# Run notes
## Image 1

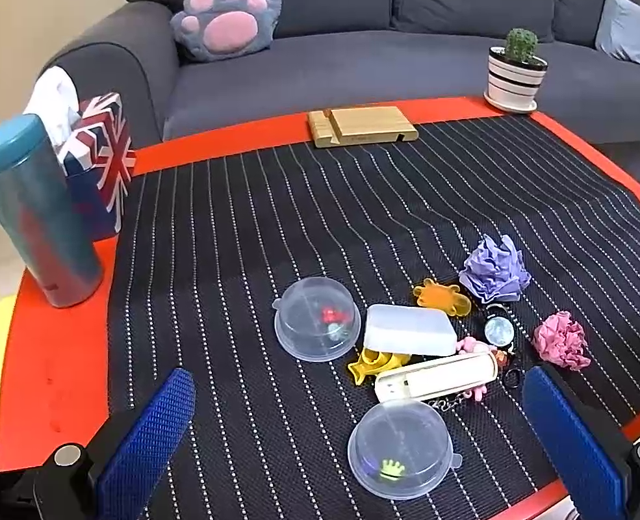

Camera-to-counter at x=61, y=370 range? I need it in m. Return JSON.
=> {"value_m": 0.26}
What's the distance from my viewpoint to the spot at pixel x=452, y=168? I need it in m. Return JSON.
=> {"value_m": 0.42}
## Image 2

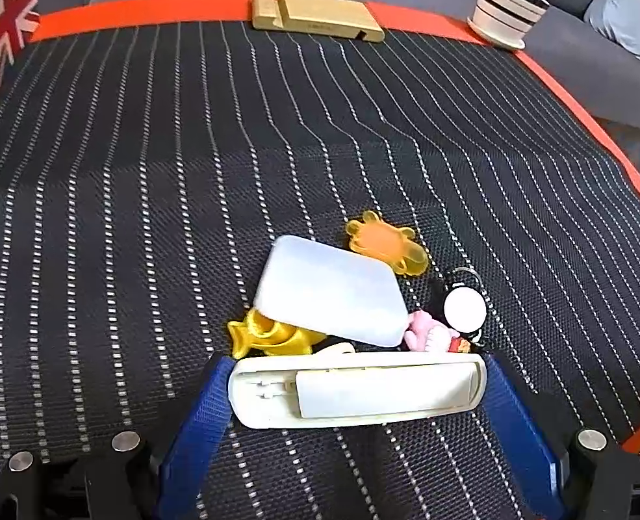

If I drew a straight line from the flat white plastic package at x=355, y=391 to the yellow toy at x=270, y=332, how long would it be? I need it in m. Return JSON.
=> {"value_m": 0.04}
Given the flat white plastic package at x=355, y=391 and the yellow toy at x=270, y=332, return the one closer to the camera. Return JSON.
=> {"value": "flat white plastic package"}
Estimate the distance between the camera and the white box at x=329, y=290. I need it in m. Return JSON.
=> {"value_m": 0.15}
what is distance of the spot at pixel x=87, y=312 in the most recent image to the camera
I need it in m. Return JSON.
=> {"value_m": 0.15}
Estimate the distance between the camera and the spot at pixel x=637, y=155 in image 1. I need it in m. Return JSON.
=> {"value_m": 0.99}
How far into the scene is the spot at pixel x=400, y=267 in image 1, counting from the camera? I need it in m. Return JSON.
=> {"value_m": 0.31}
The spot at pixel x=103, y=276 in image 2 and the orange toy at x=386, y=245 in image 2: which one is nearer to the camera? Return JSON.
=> {"value": "spot at pixel x=103, y=276 in image 2"}
